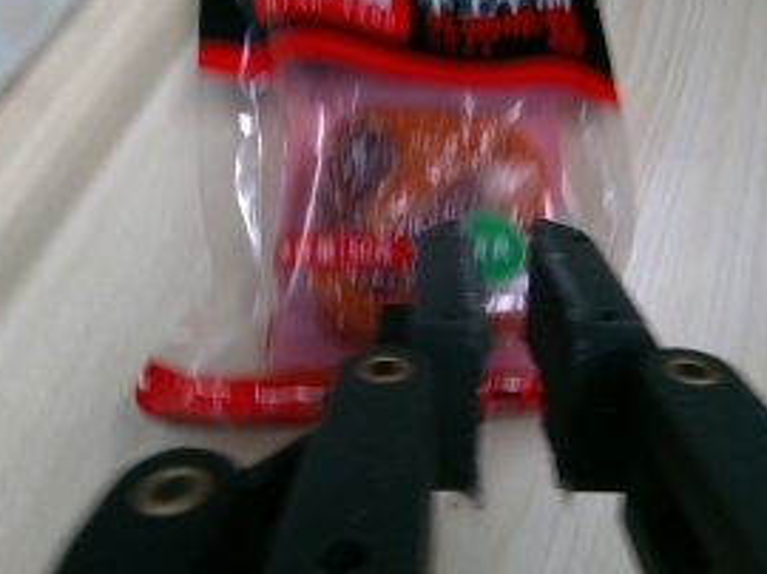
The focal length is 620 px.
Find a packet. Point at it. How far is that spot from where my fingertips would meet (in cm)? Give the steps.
Where the fingertips would meet: pixel (498, 274), depth ≈ 11.4 cm
Packet: pixel (407, 58), depth ≈ 15.8 cm
Ahead = object depth - fingertip depth = 15.8 - 11.4 = 4.4 cm
Right of the fingertips ≈ -1.9 cm
Down from the fingertips ≈ -5.2 cm
Total distance = √(ahead² + right² + down²) = √(4.4² + (-1.9)² + (-5.2)²) = 7.1 cm
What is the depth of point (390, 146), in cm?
14.2
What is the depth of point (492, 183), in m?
0.143
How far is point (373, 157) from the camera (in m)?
0.140
